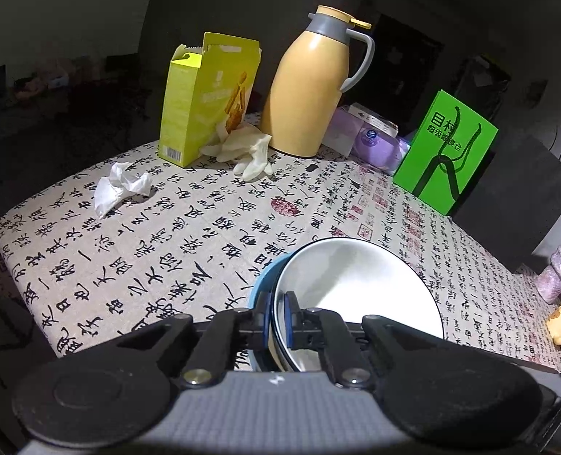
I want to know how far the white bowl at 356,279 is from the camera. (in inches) 7.7
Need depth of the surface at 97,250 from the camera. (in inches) 9.2
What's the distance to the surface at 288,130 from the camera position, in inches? 20.4
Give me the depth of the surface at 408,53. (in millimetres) 2837
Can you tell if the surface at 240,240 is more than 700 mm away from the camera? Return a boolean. false
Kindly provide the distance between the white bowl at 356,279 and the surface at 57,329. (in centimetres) 25.0
